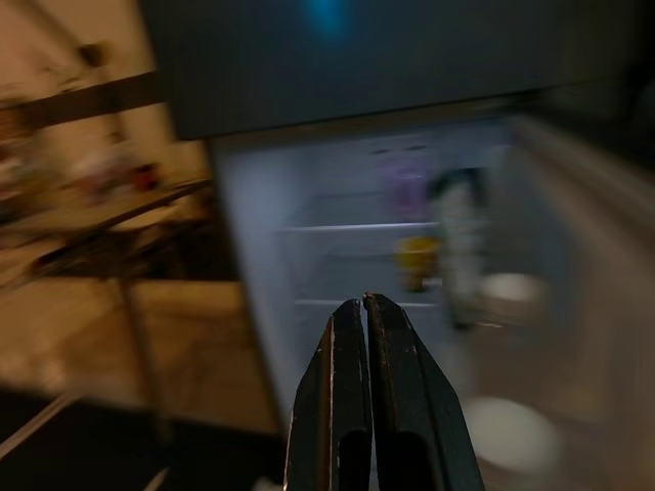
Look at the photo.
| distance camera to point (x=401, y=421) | 0.068 meters |
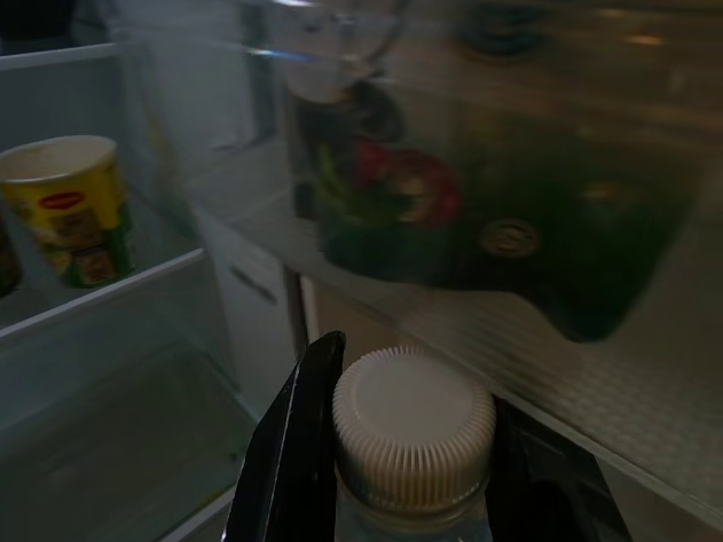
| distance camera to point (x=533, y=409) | 0.079 meters |
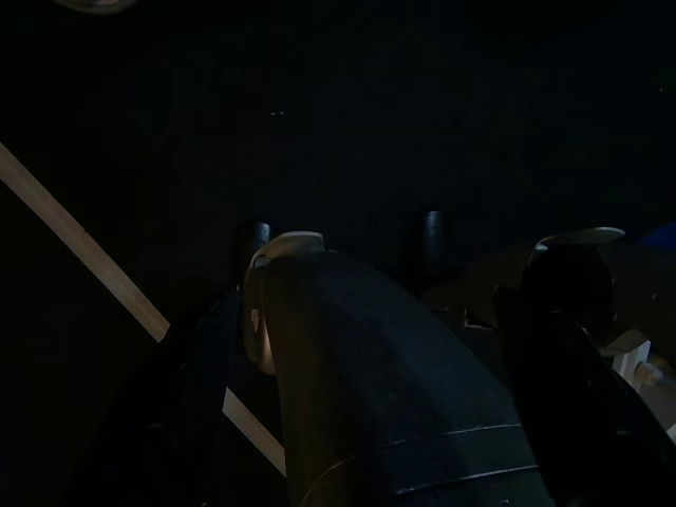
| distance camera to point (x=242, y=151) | 0.594 meters |
